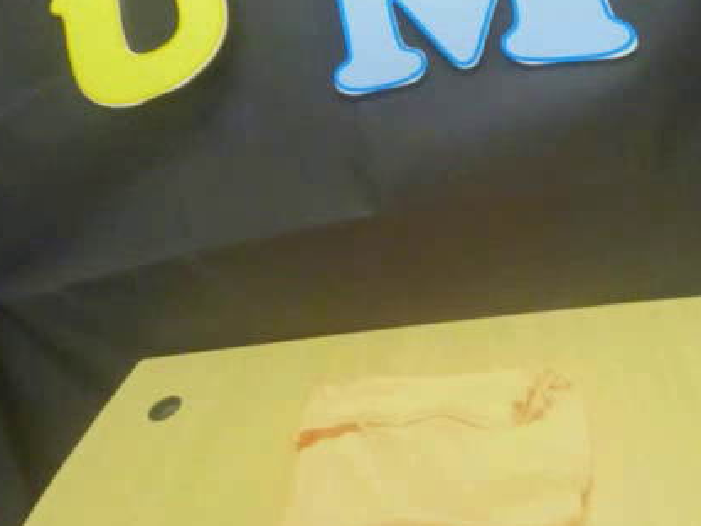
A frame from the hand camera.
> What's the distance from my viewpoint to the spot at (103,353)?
967 millimetres
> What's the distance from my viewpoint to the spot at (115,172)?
788 millimetres
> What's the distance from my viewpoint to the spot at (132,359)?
956 millimetres
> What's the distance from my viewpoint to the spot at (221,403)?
714 millimetres
